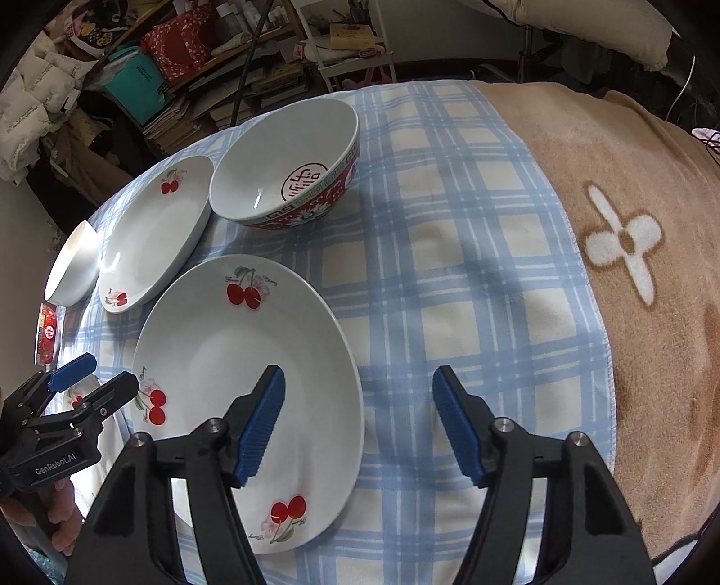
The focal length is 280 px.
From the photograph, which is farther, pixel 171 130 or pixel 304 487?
pixel 171 130

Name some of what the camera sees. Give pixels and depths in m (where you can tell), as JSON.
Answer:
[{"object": "plaid cloth", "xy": [450, 251], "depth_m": 0.152}, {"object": "tan flowered blanket", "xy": [630, 234]}, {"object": "red-patterned bowl", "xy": [288, 166], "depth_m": 0.204}]

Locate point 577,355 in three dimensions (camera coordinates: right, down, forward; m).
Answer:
(0.118, 0.031, 0.114)

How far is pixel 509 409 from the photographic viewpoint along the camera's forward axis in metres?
0.12

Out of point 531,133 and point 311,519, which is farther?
point 531,133

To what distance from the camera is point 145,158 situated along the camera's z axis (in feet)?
2.52

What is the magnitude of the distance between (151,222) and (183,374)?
8.21 inches

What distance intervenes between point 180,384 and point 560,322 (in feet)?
0.85

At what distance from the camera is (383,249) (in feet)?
0.55

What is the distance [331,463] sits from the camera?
123mm

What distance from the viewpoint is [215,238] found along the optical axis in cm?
20.6

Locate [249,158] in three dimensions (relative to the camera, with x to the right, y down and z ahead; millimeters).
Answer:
(-88, -112, 191)

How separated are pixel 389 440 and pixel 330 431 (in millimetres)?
31

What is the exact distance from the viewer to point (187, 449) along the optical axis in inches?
2.39

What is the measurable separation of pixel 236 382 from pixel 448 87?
13.43 inches

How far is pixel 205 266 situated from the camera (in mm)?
168

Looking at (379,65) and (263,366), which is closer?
(263,366)

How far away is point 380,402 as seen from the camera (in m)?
0.14
